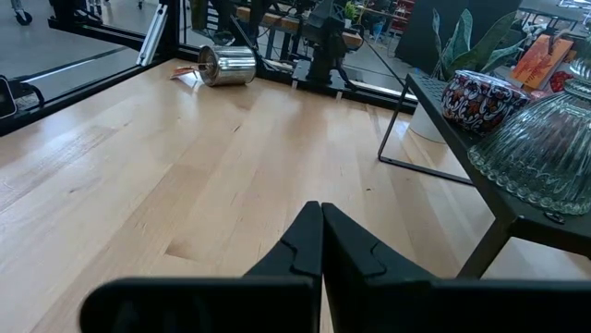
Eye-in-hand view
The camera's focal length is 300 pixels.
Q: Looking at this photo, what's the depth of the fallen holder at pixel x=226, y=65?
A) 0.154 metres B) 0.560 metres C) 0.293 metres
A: B) 0.560 metres
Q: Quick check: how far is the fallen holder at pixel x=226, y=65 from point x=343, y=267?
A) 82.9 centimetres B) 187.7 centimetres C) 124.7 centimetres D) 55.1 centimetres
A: D) 55.1 centimetres
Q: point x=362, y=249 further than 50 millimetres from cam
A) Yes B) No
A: A) Yes
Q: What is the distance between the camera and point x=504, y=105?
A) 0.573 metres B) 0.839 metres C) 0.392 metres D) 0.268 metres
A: D) 0.268 metres
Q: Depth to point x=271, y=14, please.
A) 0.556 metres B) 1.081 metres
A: A) 0.556 metres
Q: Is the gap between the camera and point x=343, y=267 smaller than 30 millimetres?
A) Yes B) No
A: B) No
